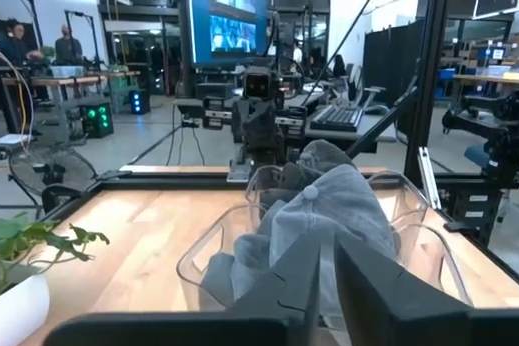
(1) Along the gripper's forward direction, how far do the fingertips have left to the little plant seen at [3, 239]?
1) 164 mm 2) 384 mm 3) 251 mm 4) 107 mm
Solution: 1
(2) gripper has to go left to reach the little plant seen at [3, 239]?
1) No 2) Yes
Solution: 2
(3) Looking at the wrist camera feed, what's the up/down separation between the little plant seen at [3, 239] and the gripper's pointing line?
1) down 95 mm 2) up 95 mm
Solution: 1
